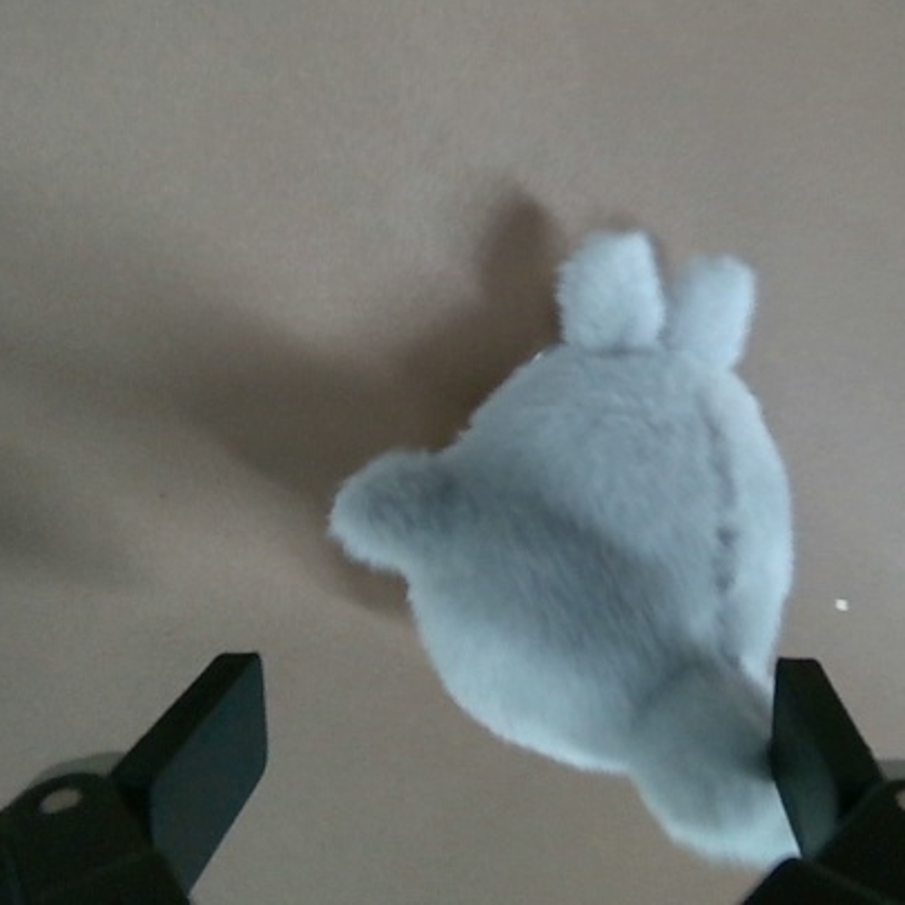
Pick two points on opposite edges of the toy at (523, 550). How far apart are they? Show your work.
Actual size ≈ 9.3 cm
Edge pixels: (344, 550), (794, 550)
Size in pixels = 794 - 344 = 450 px
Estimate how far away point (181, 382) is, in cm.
17.8
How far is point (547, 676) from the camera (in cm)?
15.5
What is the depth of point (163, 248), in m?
0.170
